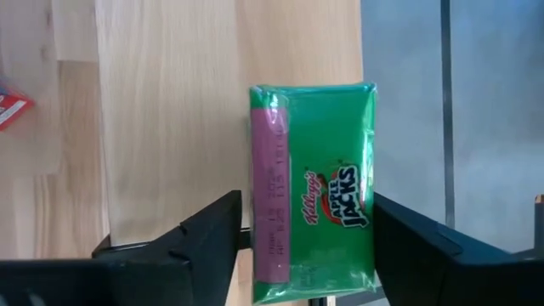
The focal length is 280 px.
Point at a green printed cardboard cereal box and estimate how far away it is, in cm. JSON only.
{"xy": [312, 121], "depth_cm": 8.8}
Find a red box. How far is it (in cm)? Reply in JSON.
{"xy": [15, 102], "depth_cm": 25.9}
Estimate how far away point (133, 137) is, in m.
0.178
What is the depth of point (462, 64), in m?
1.662
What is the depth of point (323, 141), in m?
0.088
